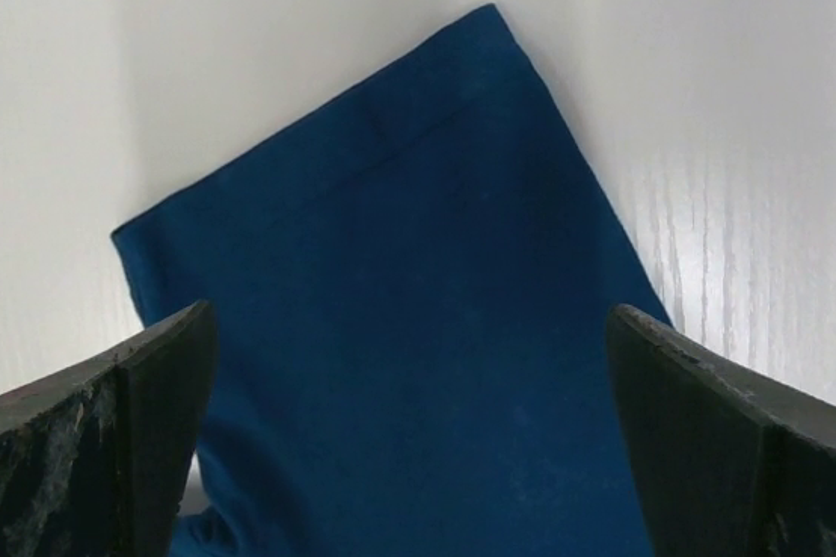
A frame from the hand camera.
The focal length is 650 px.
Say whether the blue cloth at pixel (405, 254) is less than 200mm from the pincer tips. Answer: yes
